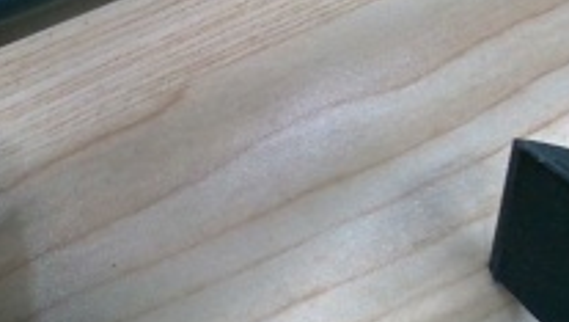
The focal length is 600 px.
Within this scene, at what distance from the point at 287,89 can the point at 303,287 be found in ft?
0.119

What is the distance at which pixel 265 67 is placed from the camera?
11.3cm

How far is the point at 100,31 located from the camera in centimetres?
10.9

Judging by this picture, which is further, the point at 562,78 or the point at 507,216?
the point at 562,78

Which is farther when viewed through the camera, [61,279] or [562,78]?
[562,78]

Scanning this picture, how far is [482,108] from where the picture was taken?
0.117 meters

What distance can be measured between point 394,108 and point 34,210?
0.217 feet

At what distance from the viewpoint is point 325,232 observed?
0.101 m

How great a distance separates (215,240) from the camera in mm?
97

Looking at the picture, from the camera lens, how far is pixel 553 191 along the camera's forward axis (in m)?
0.079

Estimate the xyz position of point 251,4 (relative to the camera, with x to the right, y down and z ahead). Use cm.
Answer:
(-0.7, -3.1, 11.8)

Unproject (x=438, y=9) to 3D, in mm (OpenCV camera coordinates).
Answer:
(30, -30, 126)

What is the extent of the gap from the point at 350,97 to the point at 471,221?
29mm

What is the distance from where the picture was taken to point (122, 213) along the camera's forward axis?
9.6 cm

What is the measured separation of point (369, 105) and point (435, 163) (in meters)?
0.015

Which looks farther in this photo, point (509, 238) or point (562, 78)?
point (562, 78)

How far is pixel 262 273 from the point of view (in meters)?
0.096

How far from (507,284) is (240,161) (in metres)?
0.045

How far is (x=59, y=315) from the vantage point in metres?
0.087

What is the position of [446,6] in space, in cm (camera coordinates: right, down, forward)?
(3.2, -3.1, 12.6)

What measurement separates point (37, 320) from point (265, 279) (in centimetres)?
3.6
